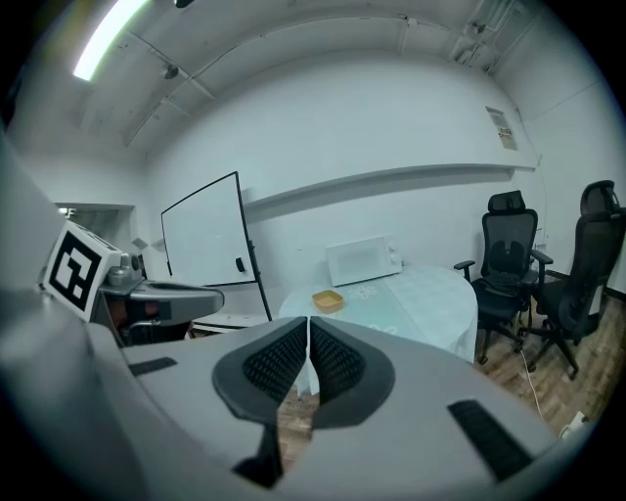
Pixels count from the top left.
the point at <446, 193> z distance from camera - 103.3 centimeters
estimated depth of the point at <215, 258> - 114.8 centimeters
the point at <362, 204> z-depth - 118.8 centimeters
